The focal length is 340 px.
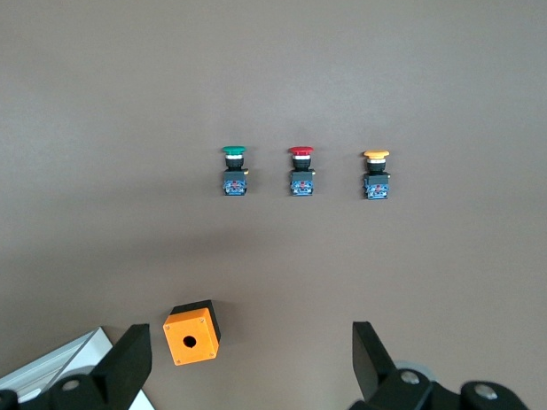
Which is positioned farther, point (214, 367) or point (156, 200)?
point (214, 367)

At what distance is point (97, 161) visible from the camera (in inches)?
22.38

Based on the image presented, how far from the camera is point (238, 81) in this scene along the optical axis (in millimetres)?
544

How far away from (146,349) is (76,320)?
58.5 cm

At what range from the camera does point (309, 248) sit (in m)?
0.596

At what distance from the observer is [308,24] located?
0.526m

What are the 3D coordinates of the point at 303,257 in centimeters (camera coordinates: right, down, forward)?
(5.3, 9.1, 59.9)

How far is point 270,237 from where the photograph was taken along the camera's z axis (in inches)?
23.32

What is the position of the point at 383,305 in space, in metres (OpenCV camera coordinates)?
(0.198, 0.180, 0.615)

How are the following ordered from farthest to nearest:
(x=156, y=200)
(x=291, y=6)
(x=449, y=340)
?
(x=449, y=340), (x=156, y=200), (x=291, y=6)

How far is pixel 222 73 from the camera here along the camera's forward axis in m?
0.541

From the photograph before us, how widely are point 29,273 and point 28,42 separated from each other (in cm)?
38.7

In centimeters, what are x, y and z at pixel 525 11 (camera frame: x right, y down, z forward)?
(38.7, -29.7, 52.2)

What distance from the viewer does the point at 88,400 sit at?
0.314ft

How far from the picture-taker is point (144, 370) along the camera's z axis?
5.57 inches

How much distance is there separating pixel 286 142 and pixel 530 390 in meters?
0.658

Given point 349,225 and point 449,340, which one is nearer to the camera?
point 349,225

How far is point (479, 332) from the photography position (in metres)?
0.625

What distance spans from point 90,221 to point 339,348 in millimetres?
497

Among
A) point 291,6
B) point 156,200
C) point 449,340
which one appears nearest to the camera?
point 291,6

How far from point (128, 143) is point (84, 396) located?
0.524 metres

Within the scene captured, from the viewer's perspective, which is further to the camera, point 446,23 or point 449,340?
point 449,340

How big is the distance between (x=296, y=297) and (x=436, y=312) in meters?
0.256
